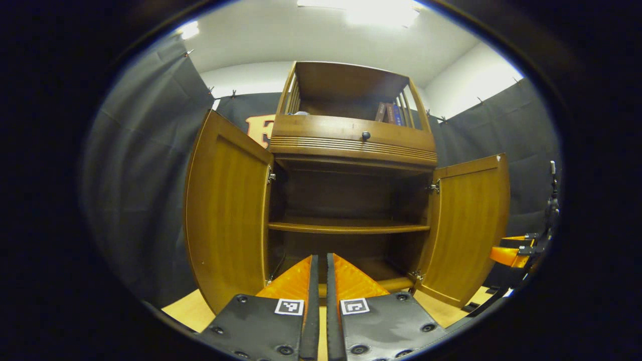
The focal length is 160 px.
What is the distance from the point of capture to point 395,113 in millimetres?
670

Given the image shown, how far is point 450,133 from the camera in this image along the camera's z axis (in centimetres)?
100.3

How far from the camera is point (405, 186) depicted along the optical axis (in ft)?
2.211

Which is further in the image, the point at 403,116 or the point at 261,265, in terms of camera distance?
the point at 403,116

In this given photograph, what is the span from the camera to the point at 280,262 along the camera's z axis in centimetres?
63.6

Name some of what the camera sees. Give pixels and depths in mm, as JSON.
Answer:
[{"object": "brown wooden shoe cabinet", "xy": [351, 146], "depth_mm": 446}]

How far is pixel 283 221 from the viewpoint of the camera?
1.716ft

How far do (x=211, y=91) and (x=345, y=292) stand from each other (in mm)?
1515

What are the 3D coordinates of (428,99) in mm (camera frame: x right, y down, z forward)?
(1246, -1090, 1277)

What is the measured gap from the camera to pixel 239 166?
258 millimetres

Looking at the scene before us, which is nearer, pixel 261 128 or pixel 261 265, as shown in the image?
pixel 261 265

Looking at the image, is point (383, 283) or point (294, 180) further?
point (294, 180)

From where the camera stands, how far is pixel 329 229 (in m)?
0.424

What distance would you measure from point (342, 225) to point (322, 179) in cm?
31.6

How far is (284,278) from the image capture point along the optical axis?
92mm

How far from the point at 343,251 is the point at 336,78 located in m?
1.013

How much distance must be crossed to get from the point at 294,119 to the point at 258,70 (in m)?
1.366

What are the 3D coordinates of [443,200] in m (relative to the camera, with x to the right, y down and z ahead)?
(0.387, 0.062, 0.392)
